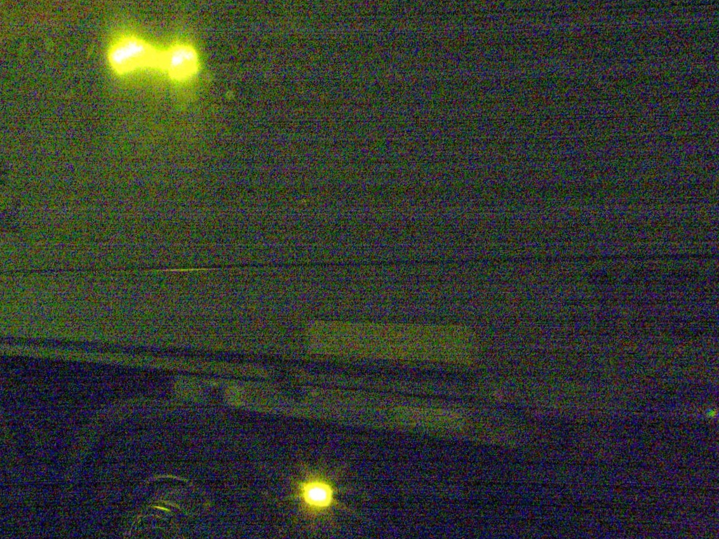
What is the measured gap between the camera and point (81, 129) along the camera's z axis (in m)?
2.24

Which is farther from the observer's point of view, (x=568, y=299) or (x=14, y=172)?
(x=14, y=172)

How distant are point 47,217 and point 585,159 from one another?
194 centimetres

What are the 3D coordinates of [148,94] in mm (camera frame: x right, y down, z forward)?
(-723, -572, 2081)

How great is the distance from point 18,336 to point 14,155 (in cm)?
71

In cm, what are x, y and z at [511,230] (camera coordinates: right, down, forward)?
(35, -9, 150)

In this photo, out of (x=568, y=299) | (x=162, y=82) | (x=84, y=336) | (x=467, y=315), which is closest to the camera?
(x=568, y=299)

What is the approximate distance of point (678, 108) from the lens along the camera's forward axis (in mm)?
1308

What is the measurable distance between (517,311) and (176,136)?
1242 millimetres

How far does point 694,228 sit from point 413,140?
627 millimetres

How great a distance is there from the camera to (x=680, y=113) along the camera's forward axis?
1.28 meters

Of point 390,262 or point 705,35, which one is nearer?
point 705,35

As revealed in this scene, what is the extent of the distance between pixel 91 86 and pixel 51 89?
22 centimetres

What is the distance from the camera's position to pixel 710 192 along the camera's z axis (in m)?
1.29

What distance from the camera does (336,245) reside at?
1615mm

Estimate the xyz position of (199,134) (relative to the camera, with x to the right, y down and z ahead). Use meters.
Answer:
(-0.52, -0.42, 1.98)

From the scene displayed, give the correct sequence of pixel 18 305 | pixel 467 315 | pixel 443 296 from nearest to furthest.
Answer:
pixel 467 315 → pixel 443 296 → pixel 18 305

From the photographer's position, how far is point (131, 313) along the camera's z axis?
213cm

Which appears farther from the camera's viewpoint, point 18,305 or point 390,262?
point 18,305

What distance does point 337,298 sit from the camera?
5.20ft

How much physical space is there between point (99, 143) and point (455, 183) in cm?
135

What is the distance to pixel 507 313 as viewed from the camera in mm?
1566

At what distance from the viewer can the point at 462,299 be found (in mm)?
1490
